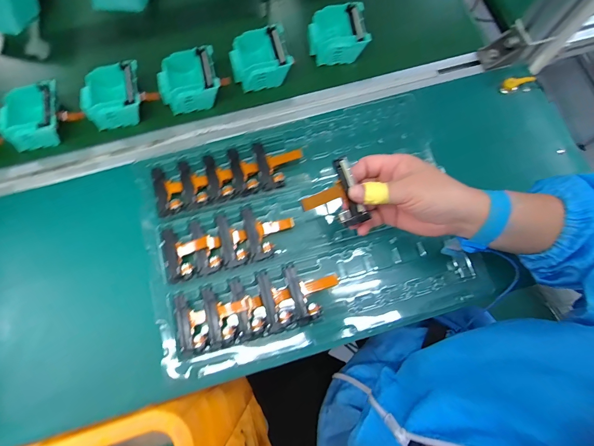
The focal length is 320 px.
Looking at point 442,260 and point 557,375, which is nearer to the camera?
point 557,375

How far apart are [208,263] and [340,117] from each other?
0.852 ft

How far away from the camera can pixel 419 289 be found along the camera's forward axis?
0.375m

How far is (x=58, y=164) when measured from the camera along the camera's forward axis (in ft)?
1.435

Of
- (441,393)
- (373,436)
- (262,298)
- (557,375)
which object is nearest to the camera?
(557,375)

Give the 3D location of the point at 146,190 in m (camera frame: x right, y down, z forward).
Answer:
(-0.193, -0.041, 0.404)

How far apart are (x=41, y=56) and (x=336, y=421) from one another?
72.3 cm

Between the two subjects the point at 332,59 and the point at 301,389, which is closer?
the point at 332,59

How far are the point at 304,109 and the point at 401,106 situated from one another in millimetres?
136

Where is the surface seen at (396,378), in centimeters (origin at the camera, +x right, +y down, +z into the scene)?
(10.0, 15.5, 31.5)

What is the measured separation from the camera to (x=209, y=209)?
1.288 ft

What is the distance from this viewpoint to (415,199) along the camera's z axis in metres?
0.294

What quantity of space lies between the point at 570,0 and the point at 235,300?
1.812 ft

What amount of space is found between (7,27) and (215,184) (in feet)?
1.352

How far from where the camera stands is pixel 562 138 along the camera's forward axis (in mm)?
458

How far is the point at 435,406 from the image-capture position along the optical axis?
9.63 inches

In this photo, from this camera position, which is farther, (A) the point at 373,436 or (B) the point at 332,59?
(B) the point at 332,59

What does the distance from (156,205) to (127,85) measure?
0.179 m

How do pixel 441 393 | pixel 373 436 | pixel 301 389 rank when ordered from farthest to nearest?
pixel 301 389 > pixel 373 436 > pixel 441 393

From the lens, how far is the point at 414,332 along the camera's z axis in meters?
0.466

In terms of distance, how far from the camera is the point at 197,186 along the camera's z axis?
0.406 m

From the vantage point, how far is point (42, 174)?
0.426m

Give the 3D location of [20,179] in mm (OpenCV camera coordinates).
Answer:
(-370, -58, 423)
